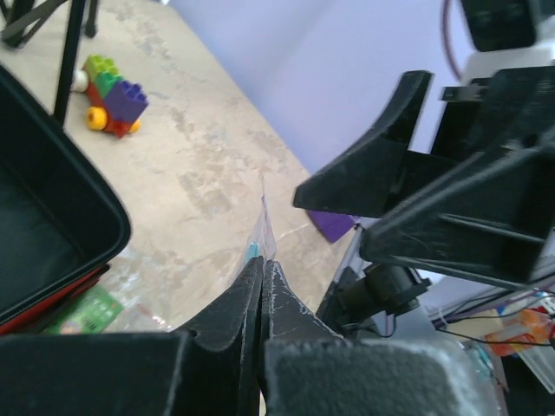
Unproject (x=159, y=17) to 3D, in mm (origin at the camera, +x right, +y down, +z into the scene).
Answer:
(-270, -420, 728)

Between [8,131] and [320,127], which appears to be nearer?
[8,131]

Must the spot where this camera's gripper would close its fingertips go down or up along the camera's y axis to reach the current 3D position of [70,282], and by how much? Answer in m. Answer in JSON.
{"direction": "down", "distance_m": 0.025}

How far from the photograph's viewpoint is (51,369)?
0.031 meters

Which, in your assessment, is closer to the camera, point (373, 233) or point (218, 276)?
point (373, 233)

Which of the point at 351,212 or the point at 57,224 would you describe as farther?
the point at 57,224

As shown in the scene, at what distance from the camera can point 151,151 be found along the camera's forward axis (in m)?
0.479

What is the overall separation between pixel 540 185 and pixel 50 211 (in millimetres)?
376

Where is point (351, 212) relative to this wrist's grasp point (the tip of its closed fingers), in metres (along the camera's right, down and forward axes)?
(0.053, -0.023, 0.075)

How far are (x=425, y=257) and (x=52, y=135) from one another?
30.5 centimetres

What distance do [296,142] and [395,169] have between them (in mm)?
624

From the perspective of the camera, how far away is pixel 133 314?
1.091 feet

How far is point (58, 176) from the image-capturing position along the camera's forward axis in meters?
0.298

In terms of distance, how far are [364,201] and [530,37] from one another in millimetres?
126

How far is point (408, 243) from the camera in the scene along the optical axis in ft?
0.472

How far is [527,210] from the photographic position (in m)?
0.151

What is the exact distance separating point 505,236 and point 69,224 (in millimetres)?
344

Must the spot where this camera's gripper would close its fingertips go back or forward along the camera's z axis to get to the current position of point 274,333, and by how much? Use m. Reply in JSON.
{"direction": "back", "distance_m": 0.075}

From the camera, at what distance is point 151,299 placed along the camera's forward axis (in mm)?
354

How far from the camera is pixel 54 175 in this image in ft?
0.983

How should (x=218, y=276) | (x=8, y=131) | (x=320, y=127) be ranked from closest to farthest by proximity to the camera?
(x=8, y=131)
(x=218, y=276)
(x=320, y=127)

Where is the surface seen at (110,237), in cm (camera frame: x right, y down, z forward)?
(-15.1, 2.4, 29.4)

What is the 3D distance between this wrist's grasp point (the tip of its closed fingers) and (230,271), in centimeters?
32.1

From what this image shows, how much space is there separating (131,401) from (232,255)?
0.454 meters

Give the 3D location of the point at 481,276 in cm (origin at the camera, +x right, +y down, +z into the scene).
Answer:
(9.1, 3.0, 15.3)

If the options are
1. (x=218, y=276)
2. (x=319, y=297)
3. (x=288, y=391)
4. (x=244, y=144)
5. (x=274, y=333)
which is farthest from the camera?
(x=244, y=144)

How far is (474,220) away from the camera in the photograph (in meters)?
0.152
